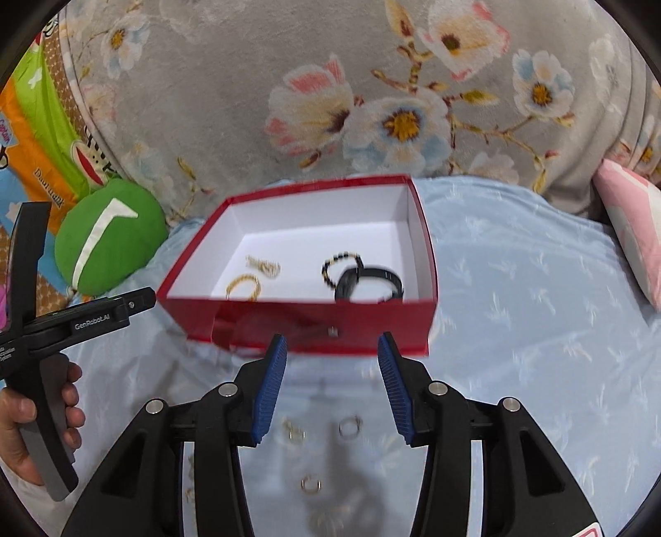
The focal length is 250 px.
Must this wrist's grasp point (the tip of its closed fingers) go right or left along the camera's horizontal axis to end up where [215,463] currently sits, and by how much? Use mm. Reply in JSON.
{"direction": "left", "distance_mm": 30}

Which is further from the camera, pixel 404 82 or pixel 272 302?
pixel 404 82

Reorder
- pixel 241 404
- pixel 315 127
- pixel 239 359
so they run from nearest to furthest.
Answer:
pixel 241 404
pixel 239 359
pixel 315 127

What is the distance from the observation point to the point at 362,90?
1.173ft

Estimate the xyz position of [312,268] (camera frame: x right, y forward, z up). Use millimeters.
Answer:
(-30, 386, 14)

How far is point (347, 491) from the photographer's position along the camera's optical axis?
0.17 m

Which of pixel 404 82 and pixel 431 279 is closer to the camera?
pixel 431 279

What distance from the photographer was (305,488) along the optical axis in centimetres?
17.1

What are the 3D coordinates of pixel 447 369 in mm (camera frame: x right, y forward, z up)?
(122, 240, -98)

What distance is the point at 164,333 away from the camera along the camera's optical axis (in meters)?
0.34

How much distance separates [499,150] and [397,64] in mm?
269

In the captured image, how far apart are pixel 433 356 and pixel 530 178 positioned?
473 mm

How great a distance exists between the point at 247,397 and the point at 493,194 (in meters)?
0.52

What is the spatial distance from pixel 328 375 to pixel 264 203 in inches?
12.43

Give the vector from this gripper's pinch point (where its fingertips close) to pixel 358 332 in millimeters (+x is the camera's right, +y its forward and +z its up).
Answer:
(25, 117, -17)

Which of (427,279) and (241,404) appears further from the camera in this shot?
(427,279)

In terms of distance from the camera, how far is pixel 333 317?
9.14 inches

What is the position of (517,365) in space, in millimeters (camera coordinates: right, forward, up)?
(208, 219, -98)

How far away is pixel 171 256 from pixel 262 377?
544 mm

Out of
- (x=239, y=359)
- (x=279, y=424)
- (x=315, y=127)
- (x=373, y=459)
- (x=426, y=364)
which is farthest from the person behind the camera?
(x=315, y=127)

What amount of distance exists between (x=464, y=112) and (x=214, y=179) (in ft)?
1.80

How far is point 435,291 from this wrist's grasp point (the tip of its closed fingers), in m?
0.12

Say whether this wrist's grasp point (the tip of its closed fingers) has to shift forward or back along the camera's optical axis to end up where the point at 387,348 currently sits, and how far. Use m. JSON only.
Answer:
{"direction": "back", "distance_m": 0.024}

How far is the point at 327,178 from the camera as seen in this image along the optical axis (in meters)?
0.52

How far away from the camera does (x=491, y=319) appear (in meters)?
0.27

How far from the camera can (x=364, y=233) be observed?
1.380 ft

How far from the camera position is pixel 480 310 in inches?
11.38
